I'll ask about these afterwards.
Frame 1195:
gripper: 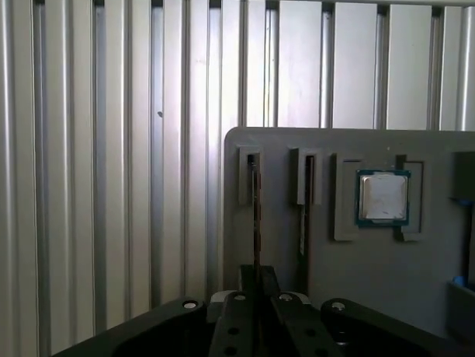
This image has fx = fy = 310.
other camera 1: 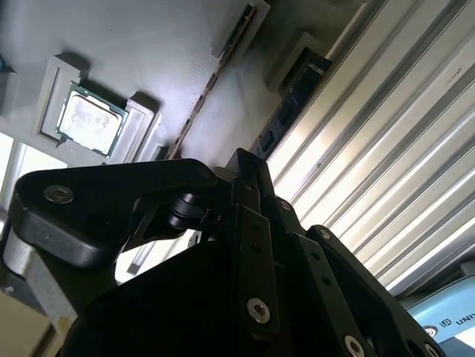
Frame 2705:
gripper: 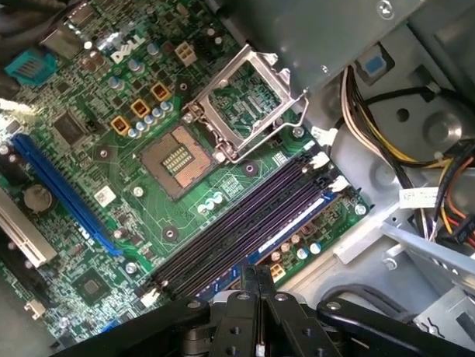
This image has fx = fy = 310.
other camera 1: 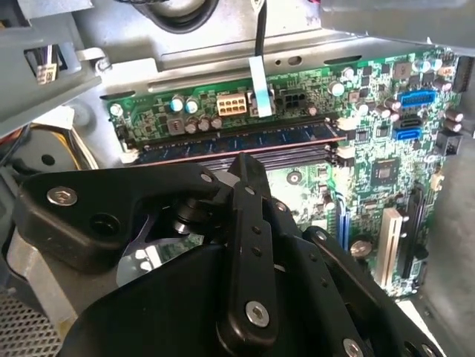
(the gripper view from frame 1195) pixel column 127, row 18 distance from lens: 20.8 cm
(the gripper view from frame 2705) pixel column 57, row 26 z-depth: 18.4 cm
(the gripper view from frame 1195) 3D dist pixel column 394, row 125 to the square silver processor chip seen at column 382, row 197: 5.6 cm
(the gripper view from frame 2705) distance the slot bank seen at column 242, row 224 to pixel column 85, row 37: 17.1 cm
